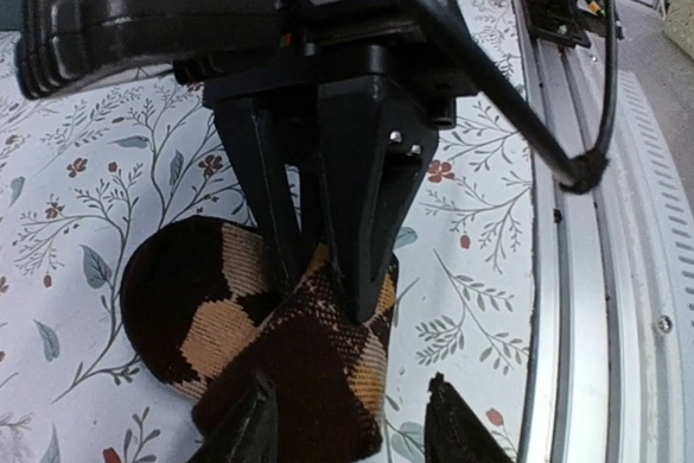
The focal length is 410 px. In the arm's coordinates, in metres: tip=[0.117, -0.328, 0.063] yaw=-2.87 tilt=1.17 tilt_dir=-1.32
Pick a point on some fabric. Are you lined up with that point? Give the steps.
Fabric: pixel (106, 165)
Spot straight below the gripper: (347, 411)
Error right in the picture ≈ -0.151 m
Error up in the picture ≈ 0.137 m
Picture right, in the arm's axes = (cos(yaw), sin(yaw)) = (cos(-2.87), sin(-2.87)) = (-0.963, -0.268)
Picture up, in the arm's axes = (-sin(yaw), cos(yaw)) = (0.268, -0.963)
Move = error right · picture right + error up · picture up = -0.151 · (-0.963, -0.268) + 0.137 · (0.268, -0.963) = (0.182, -0.091) m
Target = tip + move = (0.117, -0.328) + (0.182, -0.091) = (0.299, -0.419) m
Distance to move = √(0.182² + (-0.091)²) = 0.203 m
Lined up (within 0.02 m)? 0.203 ≥ 0.02, so no
